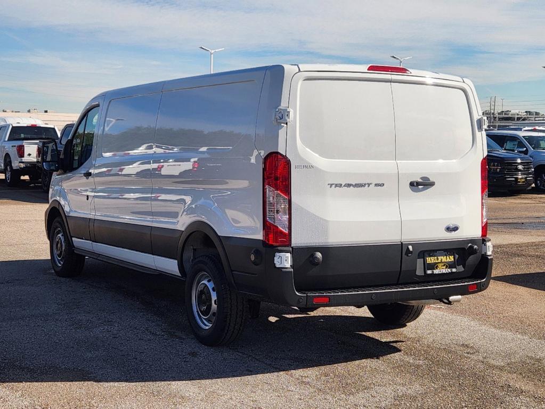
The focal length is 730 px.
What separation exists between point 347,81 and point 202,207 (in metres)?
1.61

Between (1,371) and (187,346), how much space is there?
147 centimetres

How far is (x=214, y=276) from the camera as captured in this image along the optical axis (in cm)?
589

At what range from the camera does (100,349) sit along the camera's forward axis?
19.3 feet

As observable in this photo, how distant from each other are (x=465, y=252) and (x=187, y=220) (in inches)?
92.9

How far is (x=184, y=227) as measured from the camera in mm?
6406

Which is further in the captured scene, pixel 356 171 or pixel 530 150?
pixel 530 150

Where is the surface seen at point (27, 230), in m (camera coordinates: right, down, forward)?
(-4.57, 0.49, 13.60)

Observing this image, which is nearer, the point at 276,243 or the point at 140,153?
the point at 276,243

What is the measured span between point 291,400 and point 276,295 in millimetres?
790

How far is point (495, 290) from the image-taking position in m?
8.55

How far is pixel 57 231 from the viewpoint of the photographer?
9430 mm

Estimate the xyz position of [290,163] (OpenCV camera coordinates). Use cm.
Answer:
(13, -29, 525)

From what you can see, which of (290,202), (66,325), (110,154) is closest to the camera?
(290,202)

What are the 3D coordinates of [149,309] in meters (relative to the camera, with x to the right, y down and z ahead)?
(-1.23, 1.05, 7.32)

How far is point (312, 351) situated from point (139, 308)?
221cm

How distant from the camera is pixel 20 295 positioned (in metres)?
7.93

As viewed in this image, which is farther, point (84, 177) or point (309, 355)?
point (84, 177)

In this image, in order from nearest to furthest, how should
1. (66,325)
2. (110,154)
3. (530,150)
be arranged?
(66,325) → (110,154) → (530,150)

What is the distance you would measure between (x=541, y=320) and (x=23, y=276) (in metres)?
6.03

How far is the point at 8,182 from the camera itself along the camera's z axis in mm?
24344

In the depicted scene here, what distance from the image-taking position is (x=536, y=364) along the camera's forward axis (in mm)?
5617

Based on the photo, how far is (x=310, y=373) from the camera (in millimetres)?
5371
